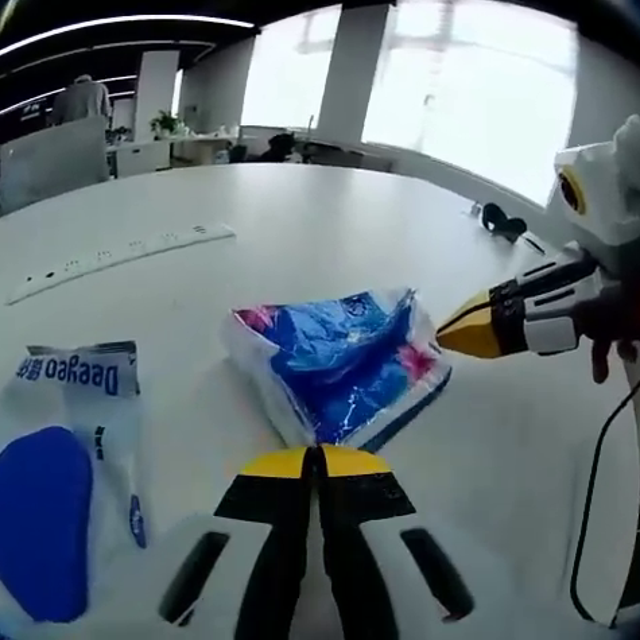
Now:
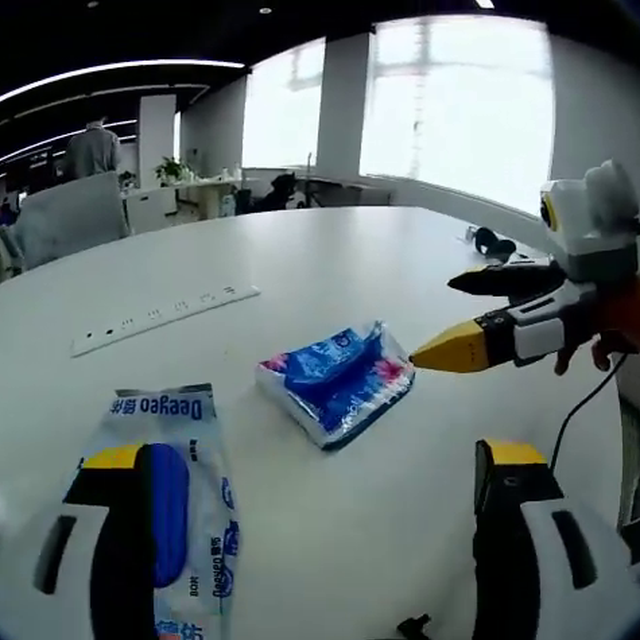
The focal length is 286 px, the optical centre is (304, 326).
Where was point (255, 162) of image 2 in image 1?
[254, 121]
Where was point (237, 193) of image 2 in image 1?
[232, 149]
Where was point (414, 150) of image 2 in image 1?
[423, 123]
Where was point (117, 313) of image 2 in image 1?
[65, 254]
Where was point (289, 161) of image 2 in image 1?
[289, 123]
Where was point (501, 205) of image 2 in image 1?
[505, 188]
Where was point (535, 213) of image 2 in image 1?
[539, 199]
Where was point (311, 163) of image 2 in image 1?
[312, 126]
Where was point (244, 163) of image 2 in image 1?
[243, 121]
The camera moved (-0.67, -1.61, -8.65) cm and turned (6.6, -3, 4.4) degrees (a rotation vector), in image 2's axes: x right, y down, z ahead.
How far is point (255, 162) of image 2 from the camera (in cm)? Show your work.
Match in image 1: (254, 121)
Lens distortion: too large to triangulate
Depth: about 354.9 cm
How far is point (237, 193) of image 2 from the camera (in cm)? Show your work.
Match in image 1: (232, 149)
Lens distortion: too large to triangulate
Depth: about 226.7 cm
